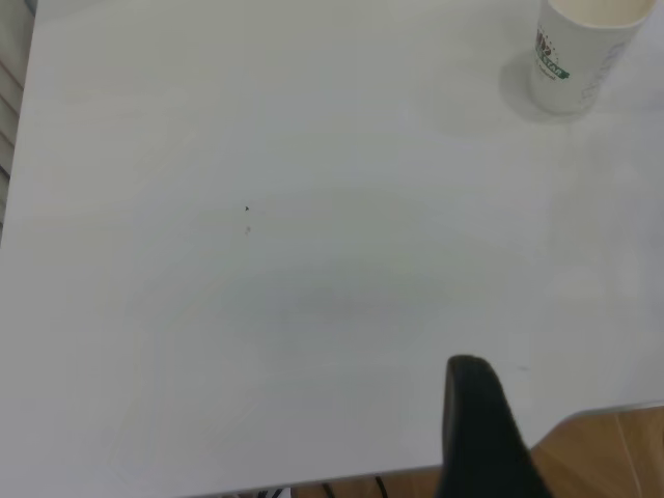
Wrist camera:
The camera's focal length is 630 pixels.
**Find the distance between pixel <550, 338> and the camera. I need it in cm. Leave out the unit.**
48.7

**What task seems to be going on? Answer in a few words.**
Perhaps reaching for a paper cup

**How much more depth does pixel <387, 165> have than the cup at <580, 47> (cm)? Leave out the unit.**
7.8

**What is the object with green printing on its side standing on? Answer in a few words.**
A white tabletop

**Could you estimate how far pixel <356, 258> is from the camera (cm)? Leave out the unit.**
52.7

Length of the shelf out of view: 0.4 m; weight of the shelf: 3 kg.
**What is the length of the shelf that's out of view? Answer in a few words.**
0.4 m

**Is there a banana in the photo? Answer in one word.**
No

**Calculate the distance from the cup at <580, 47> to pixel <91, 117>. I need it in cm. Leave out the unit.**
43.6

